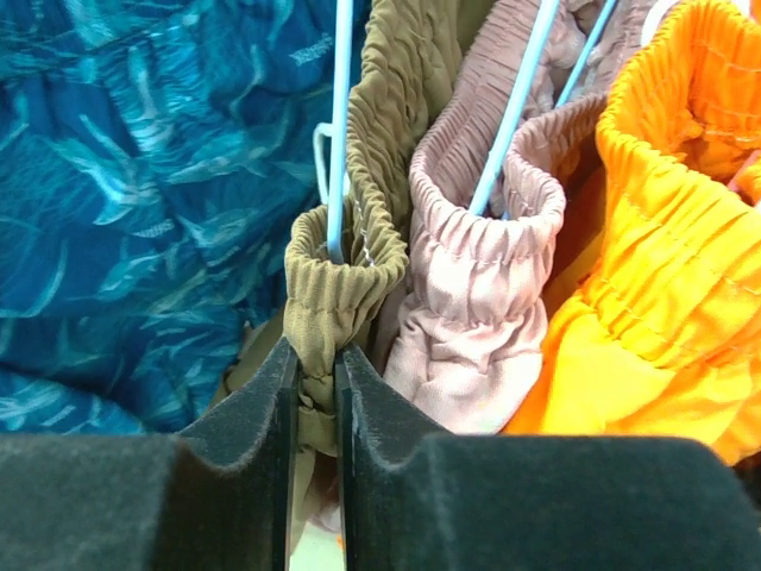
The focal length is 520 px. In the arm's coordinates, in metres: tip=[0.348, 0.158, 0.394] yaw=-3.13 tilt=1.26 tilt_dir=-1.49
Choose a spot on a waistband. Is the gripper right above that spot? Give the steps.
Waistband: pixel (667, 237)
Spot straight below the gripper: (316, 346)
Error right in the picture: about 0.097 m
Error up in the picture: about 0.025 m
Picture right, in the arm's axes = (cos(yaw), sin(yaw)) = (cos(-3.13), sin(-3.13)) = (-1.000, -0.012)
Picture up, in the arm's axes = (-sin(yaw), cos(yaw)) = (0.012, -1.000)
Move = error right * picture right + error up * picture up = 0.097 * (-1.000, -0.012) + 0.025 * (0.012, -1.000) = (-0.097, -0.026) m
Goal = tip + move = (0.348, 0.158) + (-0.097, -0.026) = (0.251, 0.132) m
Length of the move = sqrt((-0.097)^2 + (-0.026)^2) = 0.100 m
Lined up (within 0.02 m)? 0.100 >= 0.02, so no
